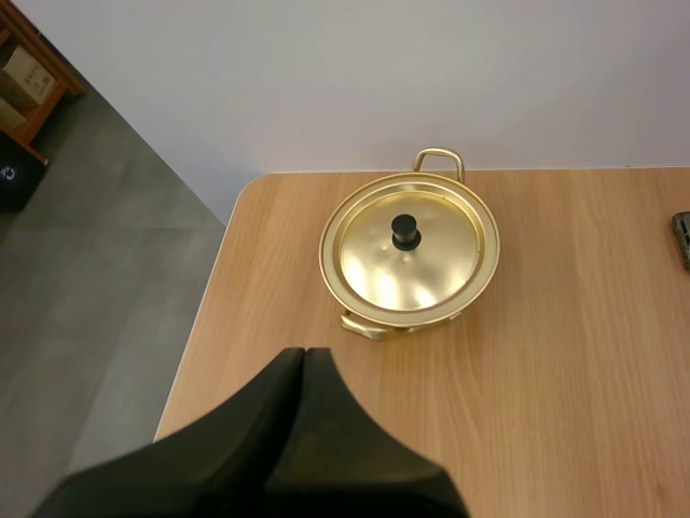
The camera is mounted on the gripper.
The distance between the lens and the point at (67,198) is 190.9 cm.
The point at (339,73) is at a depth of 41.7 cm.
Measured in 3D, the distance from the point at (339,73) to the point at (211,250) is 122.9 cm.
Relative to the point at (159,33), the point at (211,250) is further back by 112.3 cm.
